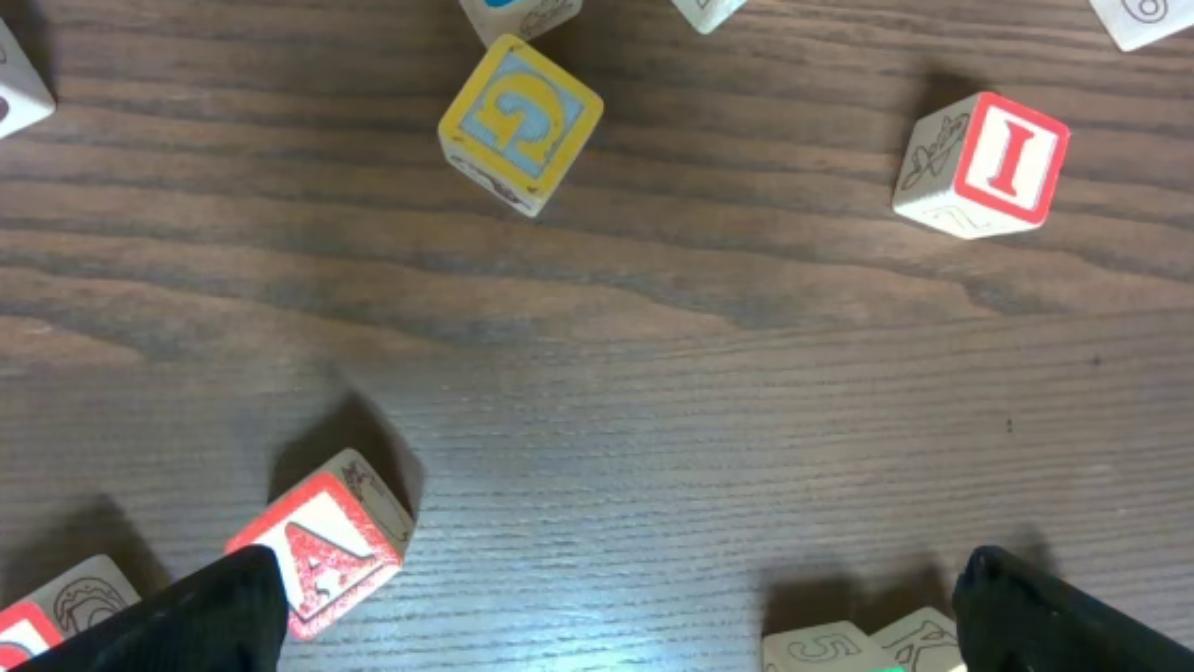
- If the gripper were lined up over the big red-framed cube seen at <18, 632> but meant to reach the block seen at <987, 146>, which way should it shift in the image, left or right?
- right
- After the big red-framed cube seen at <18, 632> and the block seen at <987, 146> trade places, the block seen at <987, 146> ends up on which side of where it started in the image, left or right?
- left
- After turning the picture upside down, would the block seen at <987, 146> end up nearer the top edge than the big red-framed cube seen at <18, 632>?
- no
